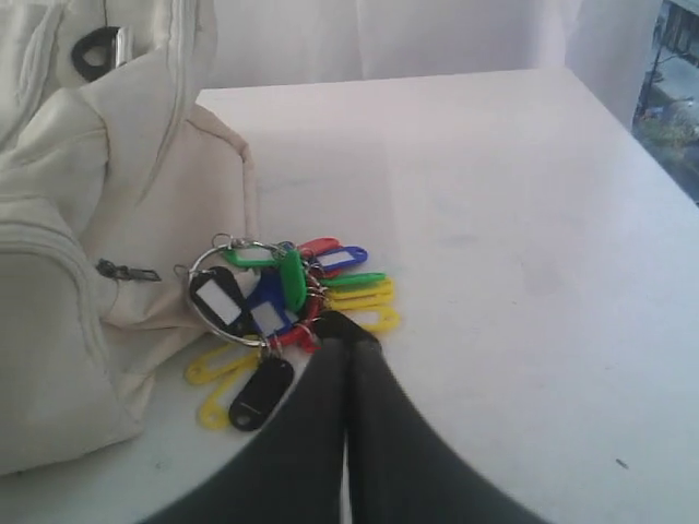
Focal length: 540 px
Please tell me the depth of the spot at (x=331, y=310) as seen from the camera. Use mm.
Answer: 345 mm.
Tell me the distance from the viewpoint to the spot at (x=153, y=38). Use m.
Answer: 0.312 m.
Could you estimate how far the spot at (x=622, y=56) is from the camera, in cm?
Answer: 69.2 cm.
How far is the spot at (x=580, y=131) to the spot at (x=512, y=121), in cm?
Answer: 6.6 cm.
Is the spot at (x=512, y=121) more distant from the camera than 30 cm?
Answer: Yes.
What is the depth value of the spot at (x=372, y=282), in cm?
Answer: 37.3 cm.
